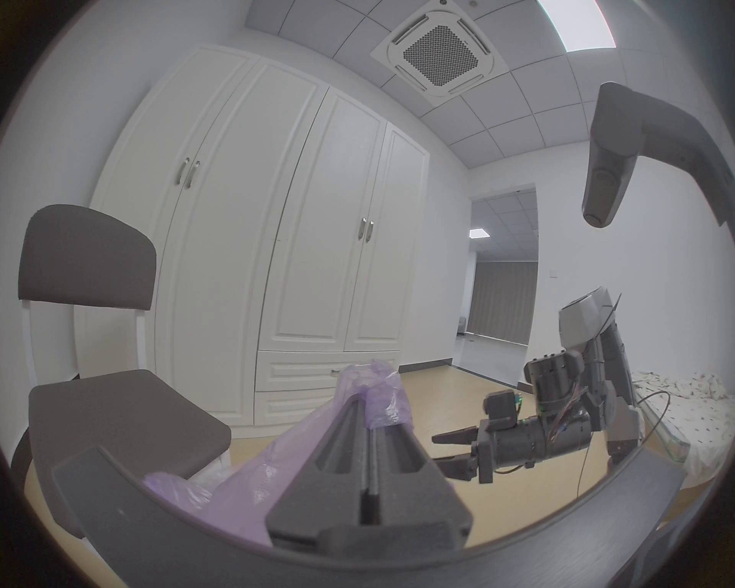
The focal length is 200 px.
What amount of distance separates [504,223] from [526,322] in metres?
2.687

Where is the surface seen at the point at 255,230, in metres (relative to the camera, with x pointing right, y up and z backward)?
(-0.420, 0.244, -0.665)

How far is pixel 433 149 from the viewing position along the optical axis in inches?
79.29

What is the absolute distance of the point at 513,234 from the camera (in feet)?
13.440

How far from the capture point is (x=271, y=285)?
72.4cm

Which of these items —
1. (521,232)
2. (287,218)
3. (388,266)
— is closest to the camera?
(287,218)

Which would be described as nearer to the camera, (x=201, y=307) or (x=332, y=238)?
(x=201, y=307)

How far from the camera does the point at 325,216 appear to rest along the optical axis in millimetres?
820

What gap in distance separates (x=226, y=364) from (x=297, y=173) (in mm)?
814

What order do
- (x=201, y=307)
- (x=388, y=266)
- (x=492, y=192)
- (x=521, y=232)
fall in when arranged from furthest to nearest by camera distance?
1. (x=521, y=232)
2. (x=492, y=192)
3. (x=388, y=266)
4. (x=201, y=307)

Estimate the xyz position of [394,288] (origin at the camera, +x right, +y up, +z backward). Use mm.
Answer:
(147, 35, -1085)

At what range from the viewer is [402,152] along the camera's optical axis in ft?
3.365

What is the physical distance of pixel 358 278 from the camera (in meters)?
0.950

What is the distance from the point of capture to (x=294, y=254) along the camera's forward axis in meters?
0.763

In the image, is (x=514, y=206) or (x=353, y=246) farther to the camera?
(x=514, y=206)

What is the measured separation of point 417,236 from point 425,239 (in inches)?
37.35

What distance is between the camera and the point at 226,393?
2.099ft

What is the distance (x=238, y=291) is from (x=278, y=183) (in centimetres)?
45.0

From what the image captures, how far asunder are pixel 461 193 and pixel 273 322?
2794 mm

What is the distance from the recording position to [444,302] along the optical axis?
7.588 ft

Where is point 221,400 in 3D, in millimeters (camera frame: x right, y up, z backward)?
(-586, -422, -627)

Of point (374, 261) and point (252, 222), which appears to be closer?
point (252, 222)

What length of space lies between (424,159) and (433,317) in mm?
1636
